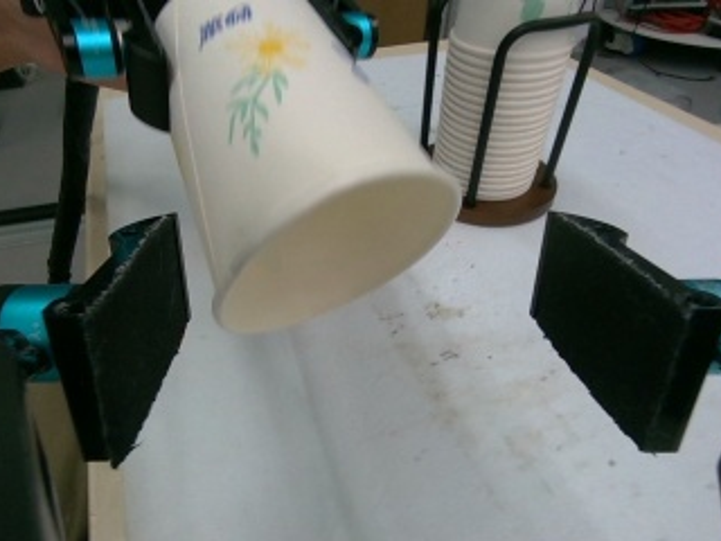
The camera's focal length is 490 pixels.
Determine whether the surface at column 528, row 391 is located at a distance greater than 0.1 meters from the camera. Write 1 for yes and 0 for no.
1
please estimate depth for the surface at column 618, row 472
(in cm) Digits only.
21.6
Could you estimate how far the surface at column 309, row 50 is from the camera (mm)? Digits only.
115
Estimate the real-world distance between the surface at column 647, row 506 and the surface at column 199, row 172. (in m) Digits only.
0.214
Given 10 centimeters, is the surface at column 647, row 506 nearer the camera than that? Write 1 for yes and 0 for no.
0
